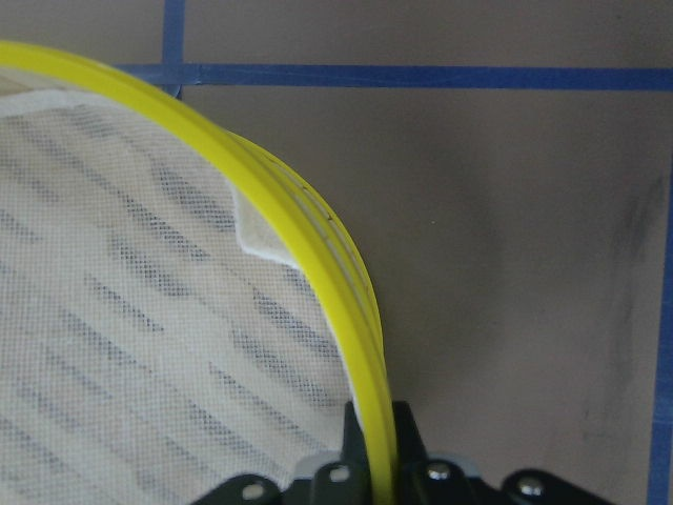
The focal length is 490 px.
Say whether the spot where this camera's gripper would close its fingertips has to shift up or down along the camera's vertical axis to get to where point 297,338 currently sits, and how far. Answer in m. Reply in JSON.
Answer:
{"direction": "up", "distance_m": 0.033}

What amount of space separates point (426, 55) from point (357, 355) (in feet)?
0.554

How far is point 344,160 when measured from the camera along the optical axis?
231 millimetres

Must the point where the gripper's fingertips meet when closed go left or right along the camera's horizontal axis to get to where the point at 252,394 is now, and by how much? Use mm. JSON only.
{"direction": "left", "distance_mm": 39}

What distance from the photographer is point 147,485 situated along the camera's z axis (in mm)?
153

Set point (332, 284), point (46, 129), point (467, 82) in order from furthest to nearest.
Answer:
point (467, 82)
point (46, 129)
point (332, 284)

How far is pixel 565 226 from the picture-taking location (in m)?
0.227

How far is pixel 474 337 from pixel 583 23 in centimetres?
15.3

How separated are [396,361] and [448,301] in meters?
0.038

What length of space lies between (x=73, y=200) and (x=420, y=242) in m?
0.145

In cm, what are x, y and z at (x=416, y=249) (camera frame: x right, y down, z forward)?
(3.5, 0.0, 23.1)

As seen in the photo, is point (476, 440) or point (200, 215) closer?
point (200, 215)

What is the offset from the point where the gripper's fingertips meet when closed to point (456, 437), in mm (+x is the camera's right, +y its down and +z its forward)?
(45, 31, 77)

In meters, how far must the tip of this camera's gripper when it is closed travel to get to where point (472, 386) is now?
0.091

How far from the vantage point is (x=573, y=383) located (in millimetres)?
231

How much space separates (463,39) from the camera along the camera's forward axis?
22.4 centimetres

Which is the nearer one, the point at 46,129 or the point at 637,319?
the point at 46,129

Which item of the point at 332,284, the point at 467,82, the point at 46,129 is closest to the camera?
the point at 332,284

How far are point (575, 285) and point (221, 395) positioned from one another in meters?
0.168

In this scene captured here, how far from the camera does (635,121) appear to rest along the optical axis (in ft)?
0.729

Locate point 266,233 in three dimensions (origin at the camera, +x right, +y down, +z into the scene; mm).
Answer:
(-21, -4, 131)

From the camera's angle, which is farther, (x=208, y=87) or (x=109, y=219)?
(x=208, y=87)

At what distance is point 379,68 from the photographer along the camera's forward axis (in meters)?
0.227

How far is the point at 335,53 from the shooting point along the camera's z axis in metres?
0.228

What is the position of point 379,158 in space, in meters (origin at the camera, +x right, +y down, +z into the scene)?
(0.017, -0.043, 0.230)

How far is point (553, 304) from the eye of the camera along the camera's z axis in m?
0.229
